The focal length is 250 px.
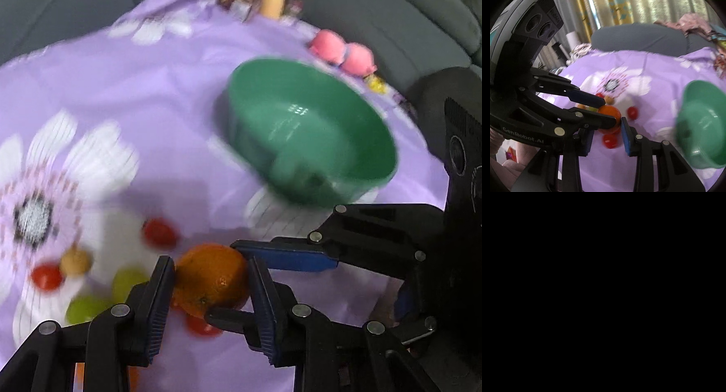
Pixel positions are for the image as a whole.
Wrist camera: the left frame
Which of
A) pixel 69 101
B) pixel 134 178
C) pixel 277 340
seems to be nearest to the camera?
pixel 277 340

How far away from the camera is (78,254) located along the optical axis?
16.4cm

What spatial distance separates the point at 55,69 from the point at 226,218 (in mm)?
364

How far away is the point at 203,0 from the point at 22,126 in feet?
1.812

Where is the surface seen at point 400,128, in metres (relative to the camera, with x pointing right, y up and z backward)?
(0.379, 0.158, -0.496)

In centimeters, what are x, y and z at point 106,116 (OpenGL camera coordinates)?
(-14.1, 8.6, -23.3)

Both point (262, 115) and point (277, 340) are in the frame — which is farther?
point (262, 115)

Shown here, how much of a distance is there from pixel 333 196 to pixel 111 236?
188 millimetres

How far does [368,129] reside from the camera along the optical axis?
29.7 centimetres

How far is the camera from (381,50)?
57.6cm

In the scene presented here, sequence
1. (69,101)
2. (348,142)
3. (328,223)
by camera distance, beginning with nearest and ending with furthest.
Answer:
1. (328,223)
2. (69,101)
3. (348,142)

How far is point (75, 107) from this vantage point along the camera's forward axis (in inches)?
9.89

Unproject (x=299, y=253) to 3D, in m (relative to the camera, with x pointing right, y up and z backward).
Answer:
(0.030, -0.029, -0.125)

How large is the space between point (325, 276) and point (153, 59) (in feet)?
1.252

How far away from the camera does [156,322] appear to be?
0.251 feet

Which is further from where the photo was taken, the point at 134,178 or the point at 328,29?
the point at 328,29

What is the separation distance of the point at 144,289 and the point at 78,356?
0.125 feet

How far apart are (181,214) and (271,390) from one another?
164mm

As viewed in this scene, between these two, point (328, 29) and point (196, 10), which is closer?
point (196, 10)

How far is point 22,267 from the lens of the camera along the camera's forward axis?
15.2 centimetres

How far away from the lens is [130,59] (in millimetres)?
331

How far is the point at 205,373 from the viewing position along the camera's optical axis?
15.2 centimetres

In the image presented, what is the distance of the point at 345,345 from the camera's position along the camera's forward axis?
0.066 m
